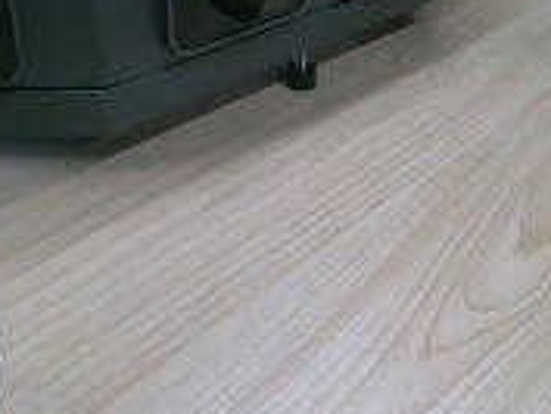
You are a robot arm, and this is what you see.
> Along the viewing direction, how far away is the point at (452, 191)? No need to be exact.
11 inches
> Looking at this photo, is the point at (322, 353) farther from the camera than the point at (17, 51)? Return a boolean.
false
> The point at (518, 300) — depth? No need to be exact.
9 inches
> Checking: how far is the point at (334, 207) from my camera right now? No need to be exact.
10 inches
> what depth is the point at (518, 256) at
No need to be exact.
10 inches
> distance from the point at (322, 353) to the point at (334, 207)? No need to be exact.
3 inches
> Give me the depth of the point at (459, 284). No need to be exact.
9 inches
